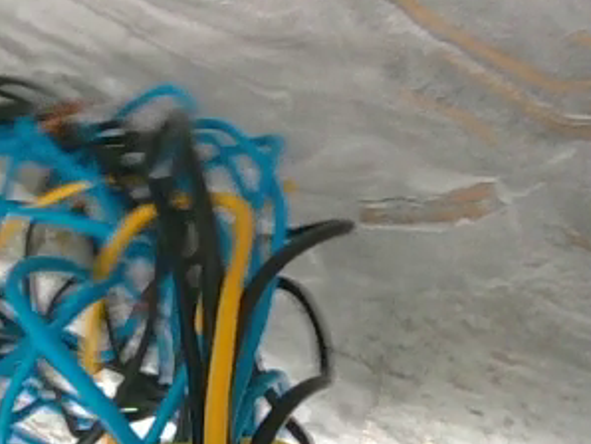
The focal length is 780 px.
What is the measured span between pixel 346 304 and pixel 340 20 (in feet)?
0.169

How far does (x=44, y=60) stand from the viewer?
162 millimetres

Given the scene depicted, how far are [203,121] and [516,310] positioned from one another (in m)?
0.066

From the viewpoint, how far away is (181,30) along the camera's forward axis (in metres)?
0.151

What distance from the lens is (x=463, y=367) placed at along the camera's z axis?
13.8 cm

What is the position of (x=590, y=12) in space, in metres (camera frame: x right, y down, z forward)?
(0.047, -0.034, 0.128)

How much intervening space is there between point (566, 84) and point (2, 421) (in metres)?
0.125

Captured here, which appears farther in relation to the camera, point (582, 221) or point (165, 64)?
point (165, 64)

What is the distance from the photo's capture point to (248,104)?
0.147 meters

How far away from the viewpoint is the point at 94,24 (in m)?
0.157

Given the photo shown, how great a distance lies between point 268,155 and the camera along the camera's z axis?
5.75 inches

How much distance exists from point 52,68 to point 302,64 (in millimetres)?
56

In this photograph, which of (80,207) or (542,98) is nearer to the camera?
(542,98)

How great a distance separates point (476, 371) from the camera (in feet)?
0.451

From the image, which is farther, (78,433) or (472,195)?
(78,433)

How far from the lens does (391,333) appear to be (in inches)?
5.58

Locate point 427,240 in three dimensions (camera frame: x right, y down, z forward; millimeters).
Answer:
(23, 3, 139)
